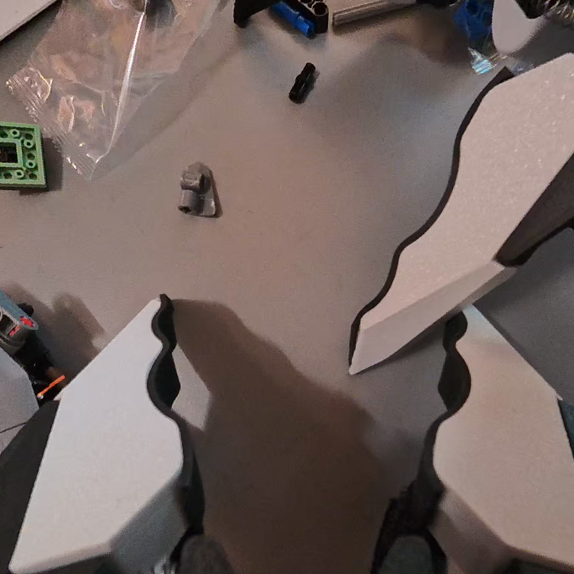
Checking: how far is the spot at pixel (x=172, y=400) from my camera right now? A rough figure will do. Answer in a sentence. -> The depth of the spot at pixel (x=172, y=400) is 4 inches.
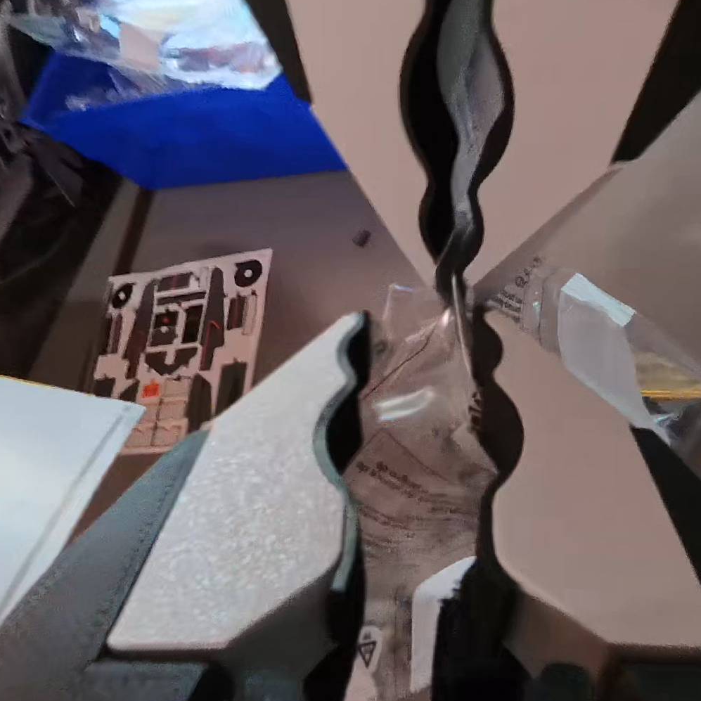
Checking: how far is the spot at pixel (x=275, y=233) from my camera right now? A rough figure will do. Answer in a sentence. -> The depth of the spot at pixel (x=275, y=233) is 17 inches.
